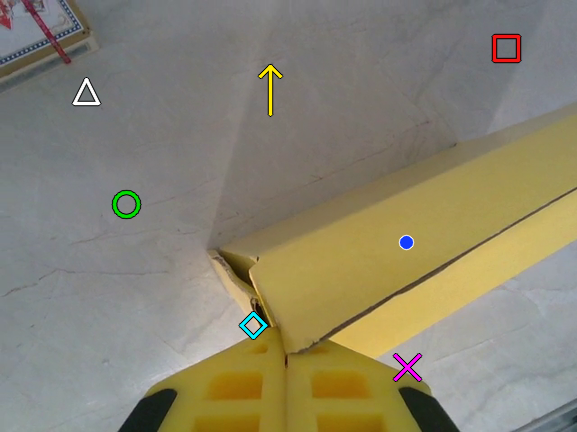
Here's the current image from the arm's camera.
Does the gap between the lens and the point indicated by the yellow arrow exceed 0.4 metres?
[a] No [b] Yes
a

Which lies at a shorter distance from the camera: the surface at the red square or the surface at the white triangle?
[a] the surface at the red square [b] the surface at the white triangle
b

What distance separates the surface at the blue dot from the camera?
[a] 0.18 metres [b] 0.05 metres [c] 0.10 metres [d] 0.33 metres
c

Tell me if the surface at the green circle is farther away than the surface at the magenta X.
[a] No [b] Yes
a

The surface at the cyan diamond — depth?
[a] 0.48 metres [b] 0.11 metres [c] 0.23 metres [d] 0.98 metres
c

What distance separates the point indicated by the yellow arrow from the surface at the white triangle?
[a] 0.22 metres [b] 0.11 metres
b

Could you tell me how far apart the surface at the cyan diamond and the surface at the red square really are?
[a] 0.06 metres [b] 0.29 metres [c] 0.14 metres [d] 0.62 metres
b

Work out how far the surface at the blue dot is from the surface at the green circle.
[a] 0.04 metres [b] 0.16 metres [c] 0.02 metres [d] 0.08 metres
b

